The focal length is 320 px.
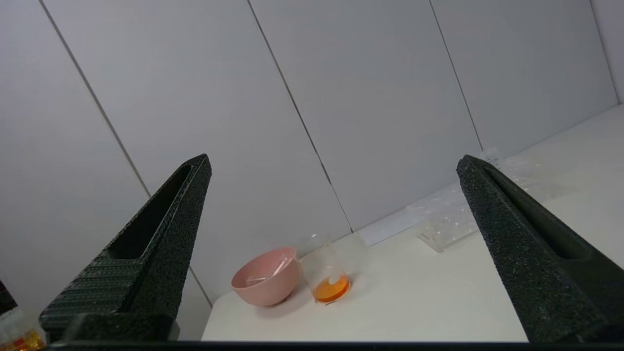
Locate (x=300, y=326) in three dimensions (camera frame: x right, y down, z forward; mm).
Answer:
(-15, 258, 526)

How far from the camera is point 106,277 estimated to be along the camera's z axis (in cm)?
6.8

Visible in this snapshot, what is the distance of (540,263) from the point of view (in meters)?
0.07

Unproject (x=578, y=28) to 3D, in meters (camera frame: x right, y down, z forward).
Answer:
(0.671, -0.360, 0.775)

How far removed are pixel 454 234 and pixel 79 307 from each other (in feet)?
1.93

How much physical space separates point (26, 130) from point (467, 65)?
103.8 centimetres

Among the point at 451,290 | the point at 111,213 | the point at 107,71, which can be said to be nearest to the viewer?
the point at 451,290

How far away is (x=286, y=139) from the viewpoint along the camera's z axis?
75.4cm

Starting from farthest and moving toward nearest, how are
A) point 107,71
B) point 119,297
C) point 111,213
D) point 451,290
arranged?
point 111,213 → point 107,71 → point 451,290 → point 119,297

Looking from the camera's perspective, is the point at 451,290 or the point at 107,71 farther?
the point at 107,71

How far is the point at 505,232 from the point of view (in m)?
0.09

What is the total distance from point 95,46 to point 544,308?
0.86m

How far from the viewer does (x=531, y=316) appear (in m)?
0.08

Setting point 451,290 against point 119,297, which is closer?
point 119,297

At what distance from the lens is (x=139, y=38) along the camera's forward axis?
2.253 ft

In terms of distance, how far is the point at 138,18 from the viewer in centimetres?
68.1

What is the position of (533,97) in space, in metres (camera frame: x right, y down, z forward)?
(0.575, -0.194, 0.796)

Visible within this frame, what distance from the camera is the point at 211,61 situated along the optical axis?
710 mm

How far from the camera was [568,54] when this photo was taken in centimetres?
78.5

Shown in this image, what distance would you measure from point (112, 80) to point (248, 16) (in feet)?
1.10

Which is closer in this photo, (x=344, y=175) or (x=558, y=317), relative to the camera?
(x=558, y=317)

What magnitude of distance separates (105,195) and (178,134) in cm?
22.8

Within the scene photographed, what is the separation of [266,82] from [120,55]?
0.33m
